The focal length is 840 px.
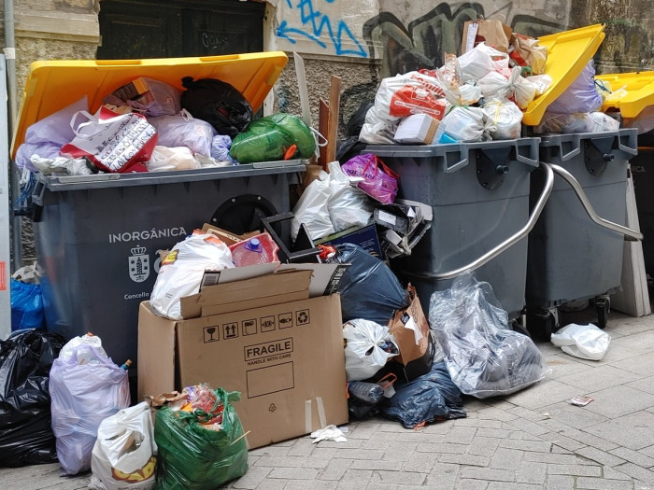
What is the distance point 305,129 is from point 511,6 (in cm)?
335

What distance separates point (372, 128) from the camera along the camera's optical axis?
494 centimetres

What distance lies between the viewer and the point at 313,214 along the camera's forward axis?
4.51 metres

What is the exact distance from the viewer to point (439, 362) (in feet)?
13.9

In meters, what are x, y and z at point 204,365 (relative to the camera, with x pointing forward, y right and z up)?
(3.58, -0.52, -0.51)

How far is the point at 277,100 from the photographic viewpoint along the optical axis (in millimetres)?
5880

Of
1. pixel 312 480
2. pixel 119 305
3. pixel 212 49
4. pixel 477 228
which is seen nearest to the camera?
pixel 312 480

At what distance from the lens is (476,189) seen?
4737mm

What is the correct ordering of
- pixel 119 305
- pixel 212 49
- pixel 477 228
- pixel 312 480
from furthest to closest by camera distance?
pixel 212 49
pixel 477 228
pixel 119 305
pixel 312 480

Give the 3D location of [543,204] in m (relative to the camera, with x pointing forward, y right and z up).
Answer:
(4.92, 1.28, 0.24)

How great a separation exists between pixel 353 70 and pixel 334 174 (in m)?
1.85

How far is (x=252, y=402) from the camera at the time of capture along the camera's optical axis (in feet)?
12.1

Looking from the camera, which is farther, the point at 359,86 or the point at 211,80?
the point at 359,86

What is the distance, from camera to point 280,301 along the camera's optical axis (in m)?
3.74

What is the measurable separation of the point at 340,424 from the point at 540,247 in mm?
1935

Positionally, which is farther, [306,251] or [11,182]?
[11,182]

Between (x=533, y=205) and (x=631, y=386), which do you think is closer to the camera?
(x=631, y=386)

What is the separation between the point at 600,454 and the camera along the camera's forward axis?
138 inches

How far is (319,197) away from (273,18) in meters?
1.87

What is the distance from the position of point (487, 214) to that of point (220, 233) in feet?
5.41

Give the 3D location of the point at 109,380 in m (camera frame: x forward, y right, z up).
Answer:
(3.61, -0.92, -0.57)

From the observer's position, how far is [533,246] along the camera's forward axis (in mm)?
5185

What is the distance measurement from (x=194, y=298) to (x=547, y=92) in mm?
2603
